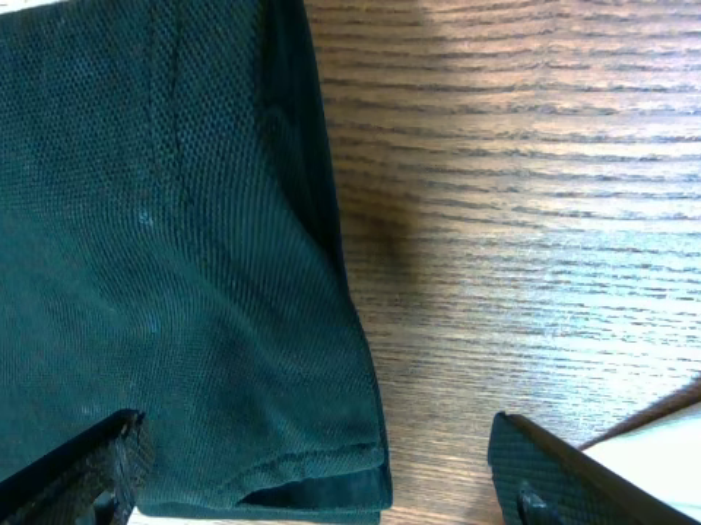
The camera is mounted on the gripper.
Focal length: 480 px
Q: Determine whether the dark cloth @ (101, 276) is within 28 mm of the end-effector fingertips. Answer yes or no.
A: No
